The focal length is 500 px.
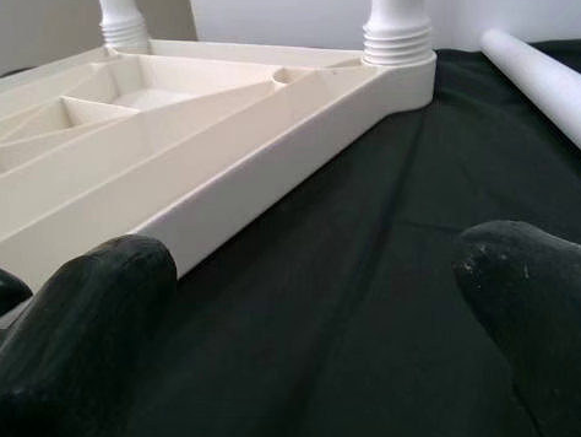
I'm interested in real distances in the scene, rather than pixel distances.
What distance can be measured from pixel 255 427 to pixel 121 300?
96mm

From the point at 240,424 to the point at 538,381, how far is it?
0.102 meters

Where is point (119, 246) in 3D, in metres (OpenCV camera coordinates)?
(-0.030, 0.005, 0.086)

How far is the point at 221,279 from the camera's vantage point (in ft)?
0.716

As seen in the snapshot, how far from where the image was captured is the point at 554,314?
7.3cm

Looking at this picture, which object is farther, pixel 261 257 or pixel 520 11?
pixel 520 11

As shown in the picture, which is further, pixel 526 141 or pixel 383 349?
pixel 526 141

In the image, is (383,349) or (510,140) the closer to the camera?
(383,349)

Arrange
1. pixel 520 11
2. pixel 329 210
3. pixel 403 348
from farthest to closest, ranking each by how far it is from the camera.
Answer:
pixel 520 11
pixel 329 210
pixel 403 348

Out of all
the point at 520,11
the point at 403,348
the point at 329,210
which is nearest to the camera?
the point at 403,348

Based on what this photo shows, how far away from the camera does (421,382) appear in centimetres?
16.3

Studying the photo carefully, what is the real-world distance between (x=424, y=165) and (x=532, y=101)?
4.52 inches

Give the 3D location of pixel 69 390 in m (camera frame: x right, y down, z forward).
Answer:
(-0.027, 0.021, 0.060)

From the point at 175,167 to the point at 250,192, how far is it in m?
0.040

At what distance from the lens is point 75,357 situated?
0.063m

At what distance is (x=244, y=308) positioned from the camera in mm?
202

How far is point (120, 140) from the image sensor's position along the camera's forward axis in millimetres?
296

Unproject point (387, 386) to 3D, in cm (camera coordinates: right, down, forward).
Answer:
(3.1, 5.4, 16.3)

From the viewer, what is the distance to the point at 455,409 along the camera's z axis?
15.3cm

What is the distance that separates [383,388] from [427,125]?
218 mm

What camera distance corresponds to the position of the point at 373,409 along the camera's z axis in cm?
15.6

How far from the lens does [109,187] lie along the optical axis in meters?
0.224
